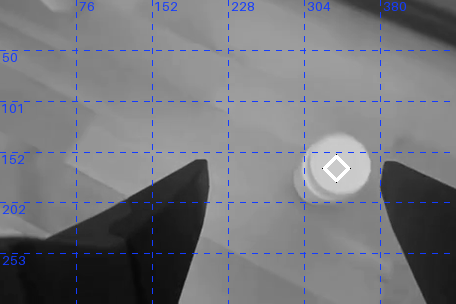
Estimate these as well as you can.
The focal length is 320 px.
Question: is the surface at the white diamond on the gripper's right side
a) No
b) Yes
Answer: b) Yes

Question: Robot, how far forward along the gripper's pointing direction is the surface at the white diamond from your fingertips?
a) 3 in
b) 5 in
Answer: a) 3 in

